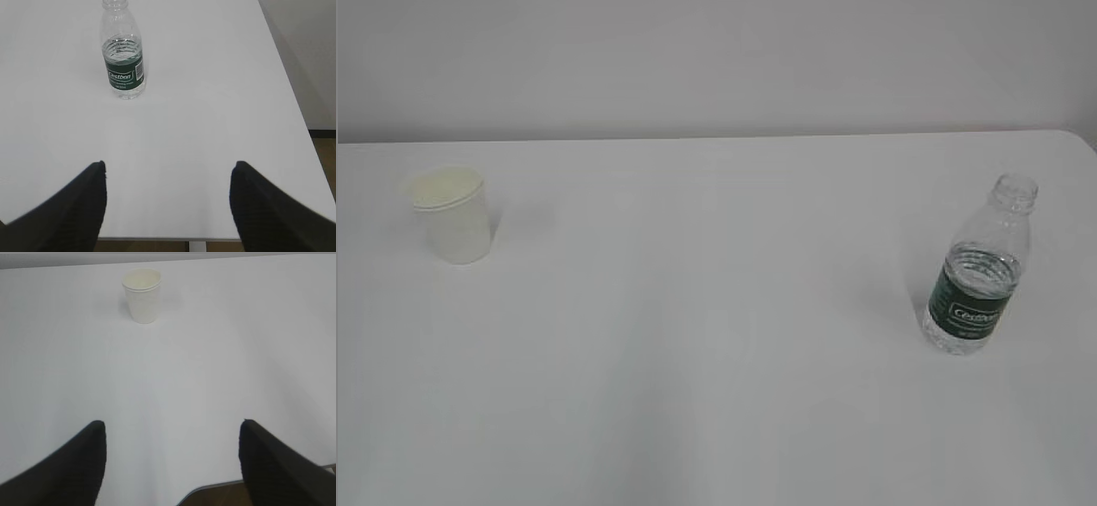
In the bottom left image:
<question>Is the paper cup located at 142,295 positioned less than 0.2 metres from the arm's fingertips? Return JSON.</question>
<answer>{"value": false}</answer>
